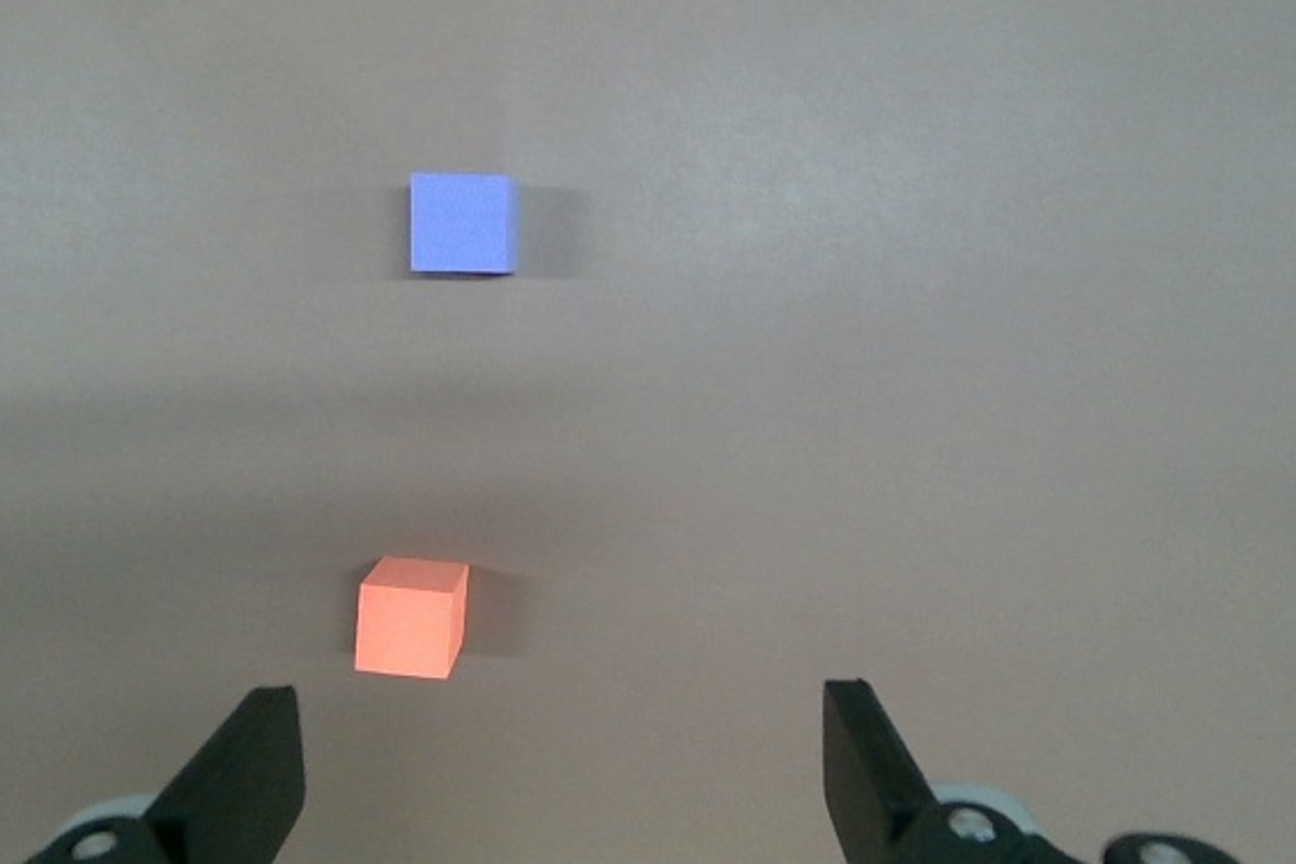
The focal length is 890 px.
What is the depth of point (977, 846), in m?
0.10
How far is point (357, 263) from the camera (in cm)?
60.5
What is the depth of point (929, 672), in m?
0.64
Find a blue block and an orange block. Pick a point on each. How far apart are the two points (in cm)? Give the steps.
Blue block: at (465, 212), depth: about 54.1 cm
Orange block: at (414, 600), depth: about 57.6 cm
Offset across the image: about 24.8 cm
Depth offset = 57.6 - 54.1 = 3.5 cm
Straight-line distance = sqrt(offset across the image^2 + depth offset^2) = sqrt(24.8^2 + 3.5^2) = 25.0 cm
